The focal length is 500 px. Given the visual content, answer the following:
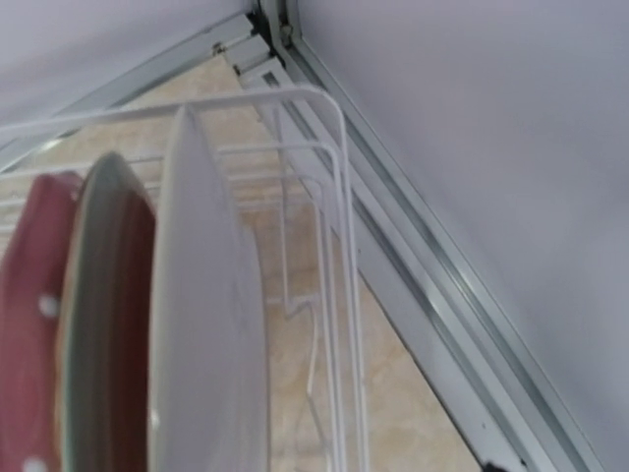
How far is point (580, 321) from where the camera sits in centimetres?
24.5

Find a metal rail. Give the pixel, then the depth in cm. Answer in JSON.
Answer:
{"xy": [442, 296], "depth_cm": 32.4}

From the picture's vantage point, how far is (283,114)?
37.9 centimetres

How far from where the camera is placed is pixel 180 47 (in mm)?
400

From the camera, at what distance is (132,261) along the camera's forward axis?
15.3 cm

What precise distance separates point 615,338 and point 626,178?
9.4 centimetres

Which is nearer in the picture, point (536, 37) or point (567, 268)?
point (536, 37)

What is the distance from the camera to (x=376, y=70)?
335mm

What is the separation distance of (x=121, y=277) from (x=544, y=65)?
17.6 cm

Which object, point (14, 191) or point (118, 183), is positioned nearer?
point (118, 183)

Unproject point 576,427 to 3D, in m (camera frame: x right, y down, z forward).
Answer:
(0.168, 0.120, 0.282)

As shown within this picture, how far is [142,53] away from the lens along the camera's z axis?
0.388 m

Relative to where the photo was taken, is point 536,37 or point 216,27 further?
point 216,27

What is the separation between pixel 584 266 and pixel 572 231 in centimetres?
1.9

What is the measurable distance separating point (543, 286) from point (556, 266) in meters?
0.024

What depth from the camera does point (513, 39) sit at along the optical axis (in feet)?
0.638

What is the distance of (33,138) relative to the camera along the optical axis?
0.367 meters

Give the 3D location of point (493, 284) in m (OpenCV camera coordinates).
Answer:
(0.122, 0.032, 0.320)
